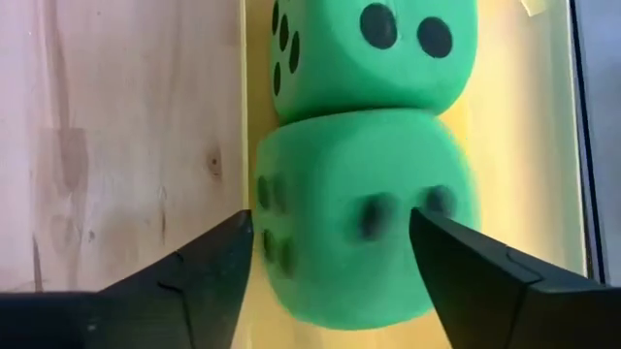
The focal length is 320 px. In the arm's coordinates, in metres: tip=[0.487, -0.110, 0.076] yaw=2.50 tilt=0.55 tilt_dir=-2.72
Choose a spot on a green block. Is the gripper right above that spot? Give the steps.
Green block: pixel (356, 166)
Where the gripper would land: (338, 227)
Gap right in the image ≈ 0.003 m
Gap up in the image ≈ 0.021 m
Image right, in the arm's axes = (cos(yaw), sin(yaw)) = (cos(2.50), sin(2.50)) = (-0.801, 0.598)
Image up, in the arm's axes = (-sin(yaw), cos(yaw)) = (-0.598, -0.801)
Move = gap right × image right + gap up × image up = 0.003 × (-0.801, 0.598) + 0.021 × (-0.598, -0.801) = (-0.015, -0.015) m
New position = tip + move = (0.487, -0.110) + (-0.015, -0.015) = (0.472, -0.125) m
Length of the move = √((-0.015)² + (-0.015)²) = 0.021 m
Lined up (within 0.02 m)? 0.021 ≥ 0.02, so no
